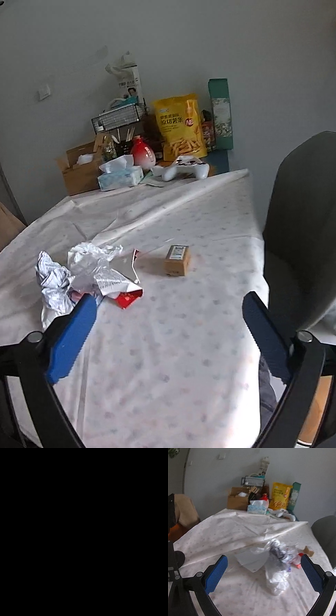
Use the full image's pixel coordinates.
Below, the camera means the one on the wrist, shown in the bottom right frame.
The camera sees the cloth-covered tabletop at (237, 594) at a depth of 17.8 centimeters.
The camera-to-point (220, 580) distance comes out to 20.6 centimeters.
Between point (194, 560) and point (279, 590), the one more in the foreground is point (279, 590).
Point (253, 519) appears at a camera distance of 57.7 centimeters.
